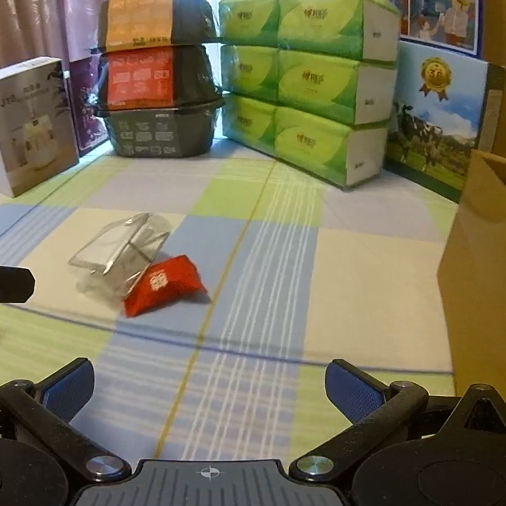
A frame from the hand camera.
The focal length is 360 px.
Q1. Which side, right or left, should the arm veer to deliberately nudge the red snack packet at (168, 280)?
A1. left

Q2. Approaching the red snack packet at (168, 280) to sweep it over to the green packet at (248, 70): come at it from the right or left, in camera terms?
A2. left

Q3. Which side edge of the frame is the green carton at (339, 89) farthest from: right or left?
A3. left

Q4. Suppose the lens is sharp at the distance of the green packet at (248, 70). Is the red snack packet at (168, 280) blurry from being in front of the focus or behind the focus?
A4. in front of the focus

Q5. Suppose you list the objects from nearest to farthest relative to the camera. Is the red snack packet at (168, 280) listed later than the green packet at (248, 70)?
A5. no

